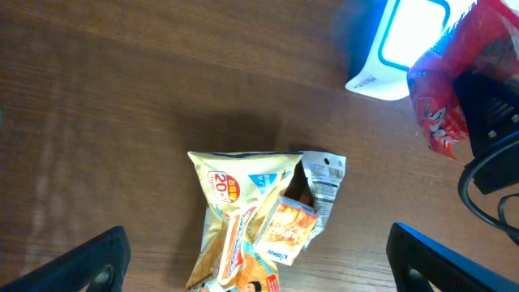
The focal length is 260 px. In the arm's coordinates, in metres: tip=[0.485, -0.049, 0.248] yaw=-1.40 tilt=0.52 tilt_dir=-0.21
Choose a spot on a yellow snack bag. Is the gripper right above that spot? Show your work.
Yellow snack bag: pixel (244, 178)
Going straight down, the gripper lands at: (222, 183)
Gap right in the image ≈ 0.023 m
Gap up in the image ≈ 0.003 m
Image right, in the arm's axes = (cos(yaw), sin(yaw)) = (cos(-1.40), sin(-1.40)) = (0.170, -0.985)
Image up, in the arm's axes = (-sin(yaw), cos(yaw)) = (0.985, 0.170)
Move = gap right · image right + gap up · image up = 0.023 · (0.170, -0.985) + 0.003 · (0.985, 0.170) = (0.007, -0.022) m
New position = tip + move = (0.485, -0.049) + (0.007, -0.022) = (0.492, -0.071) m
Length of the move = √(0.007² + (-0.022)²) = 0.023 m
Lined up (within 0.02 m)? 0.023 ≥ 0.02, so no
